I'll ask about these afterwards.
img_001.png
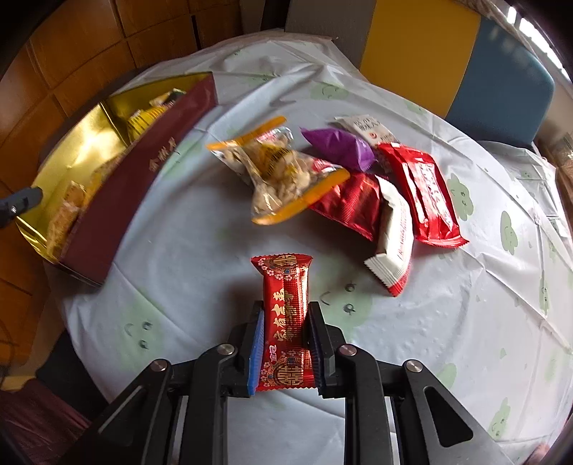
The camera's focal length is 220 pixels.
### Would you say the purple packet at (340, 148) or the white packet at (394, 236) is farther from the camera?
Looks like the purple packet.

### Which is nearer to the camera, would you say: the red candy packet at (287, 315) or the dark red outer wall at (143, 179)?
The red candy packet sits closer.

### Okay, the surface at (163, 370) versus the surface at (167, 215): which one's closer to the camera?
The surface at (163, 370) is nearer.

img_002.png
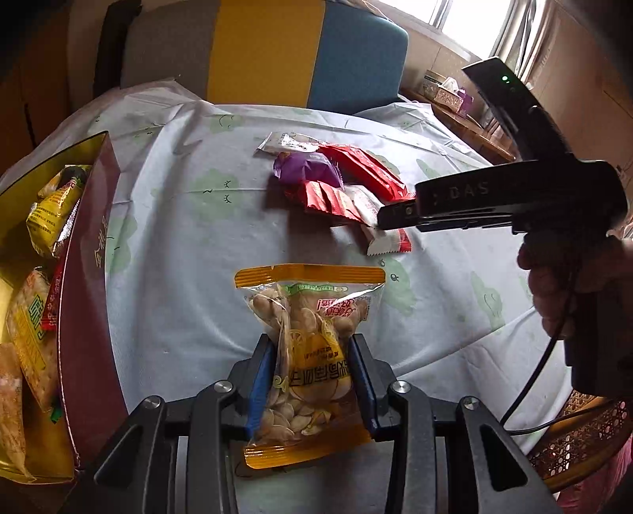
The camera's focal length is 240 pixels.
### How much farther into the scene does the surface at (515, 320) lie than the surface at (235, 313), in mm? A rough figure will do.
I'd say 53 mm.

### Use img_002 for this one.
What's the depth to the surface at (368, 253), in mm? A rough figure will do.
The depth is 181 mm.

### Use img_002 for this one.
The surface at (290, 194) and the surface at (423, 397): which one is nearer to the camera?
The surface at (423, 397), by the look of it.

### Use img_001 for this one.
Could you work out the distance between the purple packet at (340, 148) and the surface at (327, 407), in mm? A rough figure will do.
I get 188 mm.

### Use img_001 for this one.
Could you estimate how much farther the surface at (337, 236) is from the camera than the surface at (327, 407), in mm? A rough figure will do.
by 48 mm

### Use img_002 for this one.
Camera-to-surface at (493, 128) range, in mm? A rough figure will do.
Somewhere near 1001 mm.

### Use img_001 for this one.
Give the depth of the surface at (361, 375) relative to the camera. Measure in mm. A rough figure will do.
Approximately 62 mm.

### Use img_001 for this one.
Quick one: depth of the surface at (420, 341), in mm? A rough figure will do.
Roughly 129 mm.

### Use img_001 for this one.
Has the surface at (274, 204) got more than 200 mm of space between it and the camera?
no

